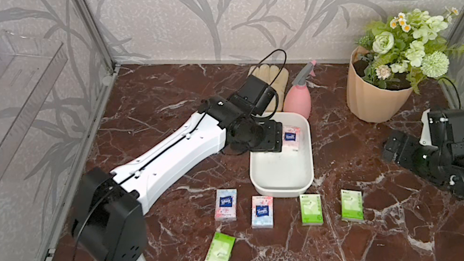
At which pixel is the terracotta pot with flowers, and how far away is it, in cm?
(396, 56), 87.5 cm
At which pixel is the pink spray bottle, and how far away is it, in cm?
(297, 96), 98.9 cm
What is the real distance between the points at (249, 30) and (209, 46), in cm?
15.8
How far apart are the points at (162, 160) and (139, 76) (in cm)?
76.8
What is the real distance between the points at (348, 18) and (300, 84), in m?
0.326
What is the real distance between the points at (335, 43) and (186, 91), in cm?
53.9
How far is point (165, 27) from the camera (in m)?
1.156
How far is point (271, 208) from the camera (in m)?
0.874
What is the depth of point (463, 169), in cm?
52.6
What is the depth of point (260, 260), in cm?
81.9
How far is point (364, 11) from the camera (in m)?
1.120
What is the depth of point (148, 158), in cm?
49.6
